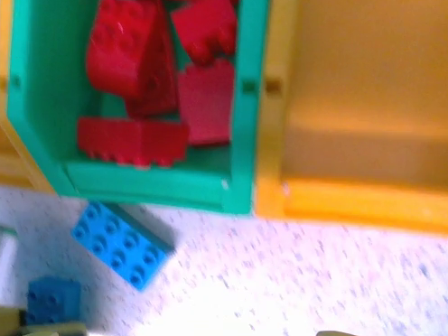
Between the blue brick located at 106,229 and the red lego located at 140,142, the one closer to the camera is the red lego.
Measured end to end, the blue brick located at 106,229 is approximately 61 mm.
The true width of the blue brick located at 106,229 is 33 mm.
